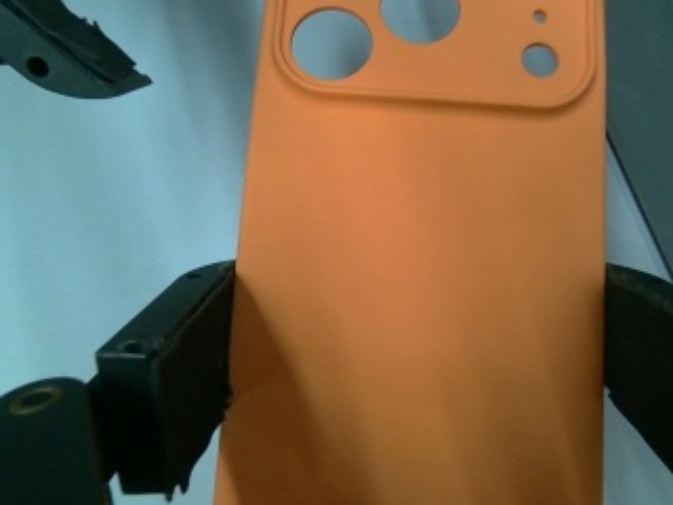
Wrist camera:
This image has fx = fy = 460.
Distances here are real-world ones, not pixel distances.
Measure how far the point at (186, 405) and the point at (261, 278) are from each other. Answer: approx. 2.5 centimetres
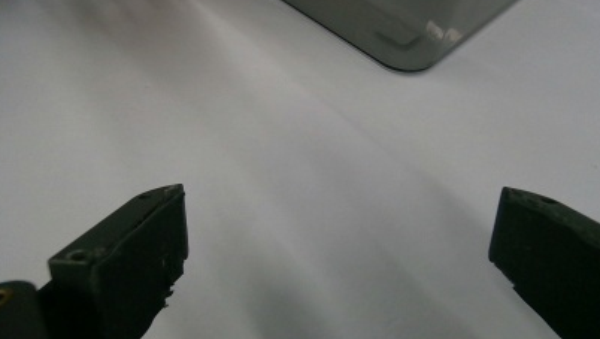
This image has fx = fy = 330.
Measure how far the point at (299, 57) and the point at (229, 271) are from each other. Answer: approx. 12.3 centimetres
